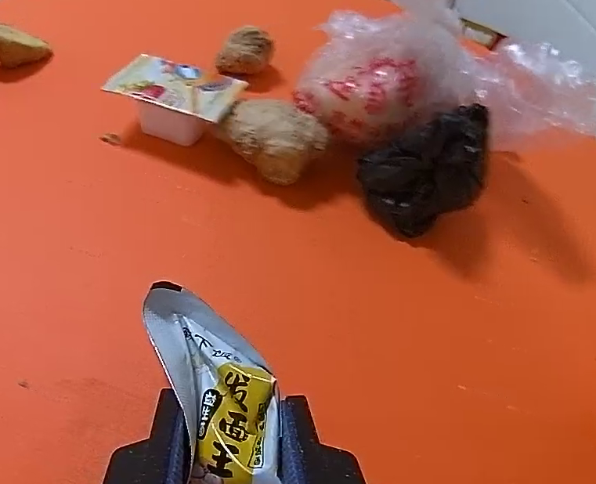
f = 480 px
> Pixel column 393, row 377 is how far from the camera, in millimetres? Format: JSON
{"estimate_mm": 159}
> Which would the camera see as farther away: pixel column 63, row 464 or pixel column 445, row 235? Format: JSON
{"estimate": "pixel column 445, row 235"}
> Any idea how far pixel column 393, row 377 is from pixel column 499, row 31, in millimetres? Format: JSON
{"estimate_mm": 1181}
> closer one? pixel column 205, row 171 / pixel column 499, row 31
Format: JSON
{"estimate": "pixel column 205, row 171"}
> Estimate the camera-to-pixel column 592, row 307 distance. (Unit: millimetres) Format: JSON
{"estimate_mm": 200}
